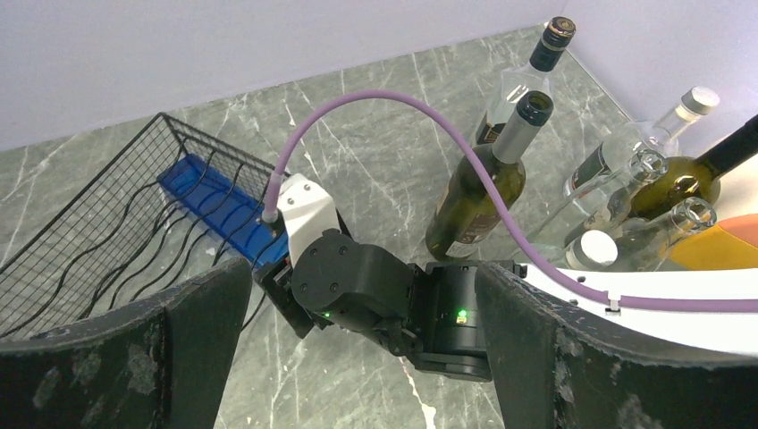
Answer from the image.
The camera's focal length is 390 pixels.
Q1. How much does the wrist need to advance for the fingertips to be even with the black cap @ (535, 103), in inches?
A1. Roughly 7.7 inches ahead of the tips.

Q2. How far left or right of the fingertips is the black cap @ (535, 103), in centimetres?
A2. Should be 13.5 centimetres to the right.

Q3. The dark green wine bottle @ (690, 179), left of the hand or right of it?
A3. Right.

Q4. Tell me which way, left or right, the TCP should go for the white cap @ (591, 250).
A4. Looks like right.

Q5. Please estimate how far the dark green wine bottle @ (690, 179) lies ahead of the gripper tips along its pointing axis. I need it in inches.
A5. 8.2 inches or so.

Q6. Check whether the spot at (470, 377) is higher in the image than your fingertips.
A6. No.

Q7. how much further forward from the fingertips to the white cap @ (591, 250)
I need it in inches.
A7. Around 4.2 inches forward.

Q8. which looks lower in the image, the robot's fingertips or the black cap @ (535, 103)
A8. The robot's fingertips are lower in the image.

